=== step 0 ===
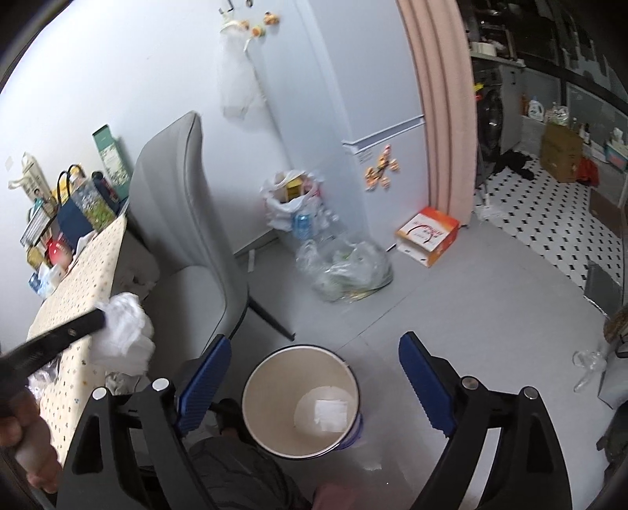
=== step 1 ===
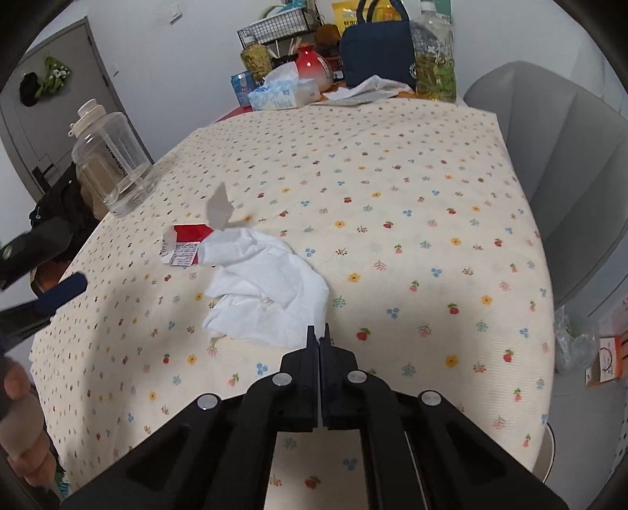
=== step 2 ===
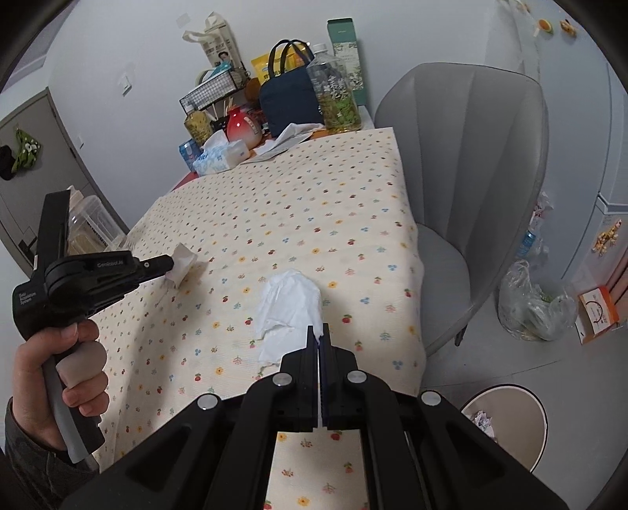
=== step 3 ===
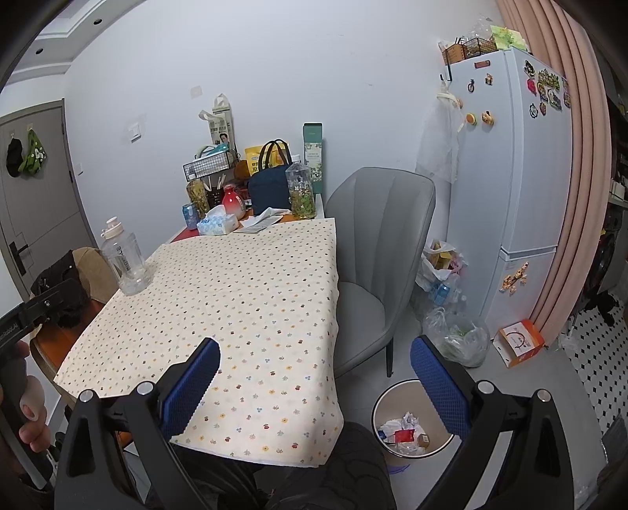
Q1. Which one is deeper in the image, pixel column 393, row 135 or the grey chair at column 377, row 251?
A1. Looks like pixel column 393, row 135.

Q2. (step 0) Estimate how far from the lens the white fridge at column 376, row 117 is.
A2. It's 699 mm away.

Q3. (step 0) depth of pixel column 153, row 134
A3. The depth is 772 mm.

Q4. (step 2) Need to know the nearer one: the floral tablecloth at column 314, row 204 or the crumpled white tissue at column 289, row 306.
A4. Looks like the crumpled white tissue.

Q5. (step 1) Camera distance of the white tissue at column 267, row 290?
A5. That's 150 mm.

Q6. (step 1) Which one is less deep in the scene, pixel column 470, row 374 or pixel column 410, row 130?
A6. Closer: pixel column 470, row 374

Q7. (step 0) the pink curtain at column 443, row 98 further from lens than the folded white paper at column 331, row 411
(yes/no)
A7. Yes

